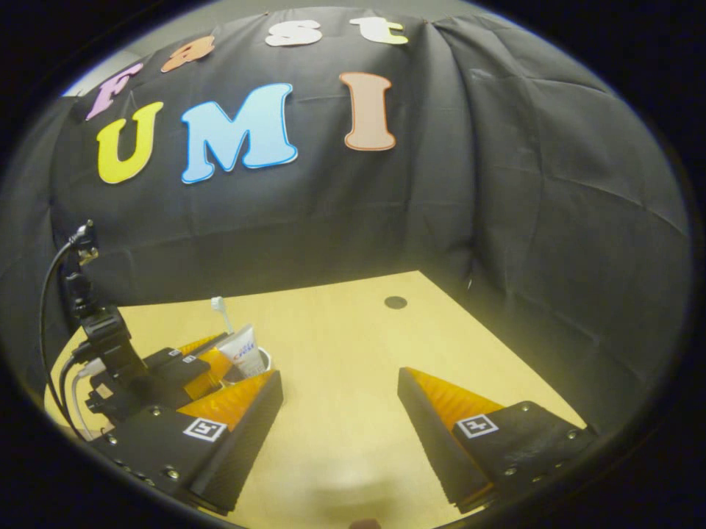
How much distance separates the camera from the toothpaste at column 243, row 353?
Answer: about 8.1 in
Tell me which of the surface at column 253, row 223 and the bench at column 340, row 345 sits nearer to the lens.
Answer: the bench at column 340, row 345
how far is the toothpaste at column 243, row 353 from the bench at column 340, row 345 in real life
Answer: about 8.9 in
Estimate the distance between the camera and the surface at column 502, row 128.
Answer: about 18.6 in
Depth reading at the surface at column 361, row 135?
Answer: about 22.9 in
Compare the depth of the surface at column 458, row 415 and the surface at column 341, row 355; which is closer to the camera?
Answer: the surface at column 458, row 415
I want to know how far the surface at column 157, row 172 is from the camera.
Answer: about 19.4 in
